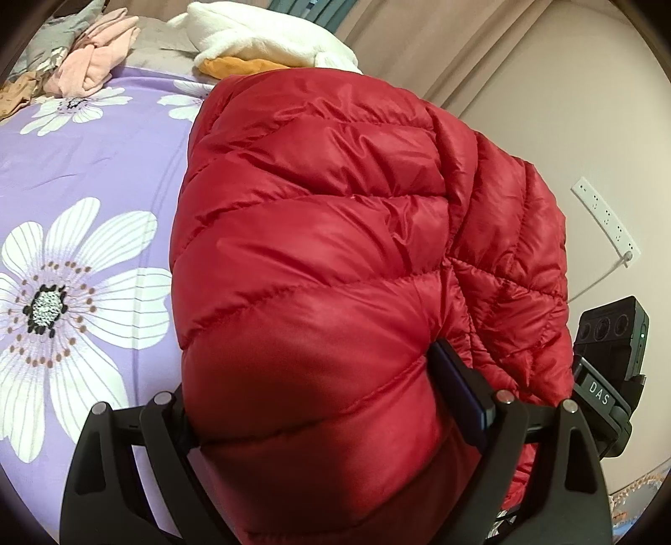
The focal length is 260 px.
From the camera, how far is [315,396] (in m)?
0.06

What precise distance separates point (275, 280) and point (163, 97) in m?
0.55

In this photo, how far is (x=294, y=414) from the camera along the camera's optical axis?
6.1 centimetres

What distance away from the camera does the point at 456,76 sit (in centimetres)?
112.4

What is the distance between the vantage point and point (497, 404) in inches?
2.61

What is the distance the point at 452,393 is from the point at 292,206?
0.08m

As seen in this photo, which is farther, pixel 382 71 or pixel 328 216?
pixel 382 71

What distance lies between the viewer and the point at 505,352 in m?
0.10

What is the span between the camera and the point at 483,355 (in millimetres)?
105

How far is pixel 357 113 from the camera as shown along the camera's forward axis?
0.284 feet

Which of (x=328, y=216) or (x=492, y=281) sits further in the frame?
(x=492, y=281)

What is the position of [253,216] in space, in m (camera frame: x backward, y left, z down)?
(-0.071, 0.023, -0.018)

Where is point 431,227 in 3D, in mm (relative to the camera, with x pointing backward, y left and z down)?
(-93, -37, -19)

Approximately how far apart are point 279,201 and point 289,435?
0.221 ft

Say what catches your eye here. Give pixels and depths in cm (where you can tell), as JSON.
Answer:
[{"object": "white fleece", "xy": [269, 42]}, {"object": "red quilted puffer jacket", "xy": [336, 252], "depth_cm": 7.2}, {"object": "orange garment", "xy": [243, 65], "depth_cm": 38.8}, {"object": "power strip", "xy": [608, 218]}]

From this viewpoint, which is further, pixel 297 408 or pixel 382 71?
pixel 382 71

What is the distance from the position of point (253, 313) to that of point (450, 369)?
0.07 m

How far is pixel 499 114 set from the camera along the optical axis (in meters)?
1.08
